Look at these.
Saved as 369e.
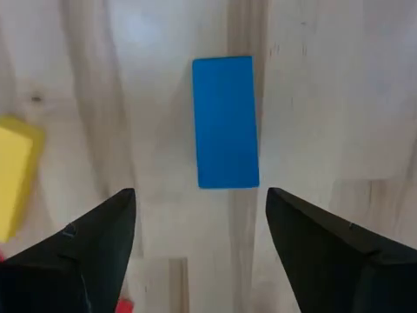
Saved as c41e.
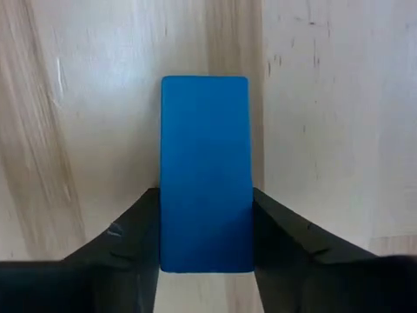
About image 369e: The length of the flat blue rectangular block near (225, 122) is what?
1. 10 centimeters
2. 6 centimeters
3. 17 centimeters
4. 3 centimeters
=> 2
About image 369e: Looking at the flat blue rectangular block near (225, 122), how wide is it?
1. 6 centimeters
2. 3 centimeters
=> 2
